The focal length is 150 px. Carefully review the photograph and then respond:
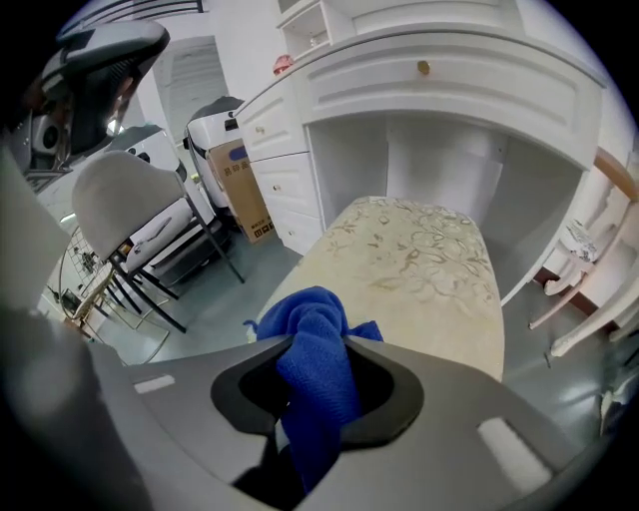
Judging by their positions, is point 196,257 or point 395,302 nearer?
point 395,302

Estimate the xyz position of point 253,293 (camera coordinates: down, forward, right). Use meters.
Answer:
(0.180, 0.696, -0.339)

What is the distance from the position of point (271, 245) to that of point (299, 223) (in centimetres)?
42.1

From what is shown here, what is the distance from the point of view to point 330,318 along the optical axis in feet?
0.338

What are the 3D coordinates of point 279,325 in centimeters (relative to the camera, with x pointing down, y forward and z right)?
(5.2, 10.6, -3.2)

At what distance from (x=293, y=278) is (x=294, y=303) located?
5.8cm

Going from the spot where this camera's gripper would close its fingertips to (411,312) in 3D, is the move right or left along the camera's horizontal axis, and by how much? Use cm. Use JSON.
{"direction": "right", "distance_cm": 8.3}

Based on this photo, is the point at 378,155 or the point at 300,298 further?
the point at 378,155

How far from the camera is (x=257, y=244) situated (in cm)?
101.0

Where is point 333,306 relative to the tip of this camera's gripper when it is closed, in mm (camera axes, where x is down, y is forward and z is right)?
(-16, 4, 16)

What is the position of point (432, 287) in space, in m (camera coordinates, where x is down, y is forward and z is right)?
(0.029, 0.123, 0.106)

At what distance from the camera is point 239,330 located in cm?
56.2

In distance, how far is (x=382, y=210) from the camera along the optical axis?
0.235 m

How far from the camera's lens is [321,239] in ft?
0.689

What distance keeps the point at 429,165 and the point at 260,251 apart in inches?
43.12

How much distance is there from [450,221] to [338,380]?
0.845 feet

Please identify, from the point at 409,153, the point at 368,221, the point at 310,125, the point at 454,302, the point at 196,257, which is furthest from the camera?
the point at 196,257

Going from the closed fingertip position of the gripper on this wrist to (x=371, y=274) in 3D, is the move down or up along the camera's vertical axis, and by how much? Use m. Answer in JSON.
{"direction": "up", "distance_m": 0.035}

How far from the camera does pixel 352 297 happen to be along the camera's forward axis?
0.439 feet

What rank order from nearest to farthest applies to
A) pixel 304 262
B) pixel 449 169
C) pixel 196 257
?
pixel 304 262 < pixel 449 169 < pixel 196 257

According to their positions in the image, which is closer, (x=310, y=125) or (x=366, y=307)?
(x=366, y=307)

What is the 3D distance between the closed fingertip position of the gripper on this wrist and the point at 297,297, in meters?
0.026

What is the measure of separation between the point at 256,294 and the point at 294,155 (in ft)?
2.023

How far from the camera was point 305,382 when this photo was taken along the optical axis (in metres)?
0.064

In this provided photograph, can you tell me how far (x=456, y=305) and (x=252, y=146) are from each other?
0.753 metres

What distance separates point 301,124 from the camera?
12.42 inches

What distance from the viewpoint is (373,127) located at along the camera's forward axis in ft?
1.690
